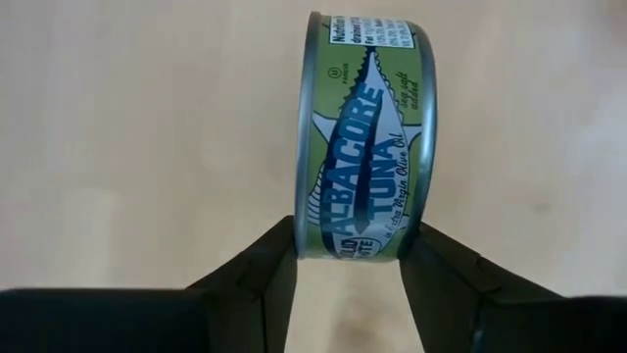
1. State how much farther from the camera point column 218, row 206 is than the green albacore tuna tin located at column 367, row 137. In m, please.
0.105 m.
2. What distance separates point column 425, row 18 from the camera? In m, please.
0.159 m.
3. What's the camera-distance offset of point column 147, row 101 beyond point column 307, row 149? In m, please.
0.096 m.
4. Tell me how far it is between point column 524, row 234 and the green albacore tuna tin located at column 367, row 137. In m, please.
0.145 m.
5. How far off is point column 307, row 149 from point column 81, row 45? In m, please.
0.170 m.
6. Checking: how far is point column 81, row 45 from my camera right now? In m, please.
0.172 m.
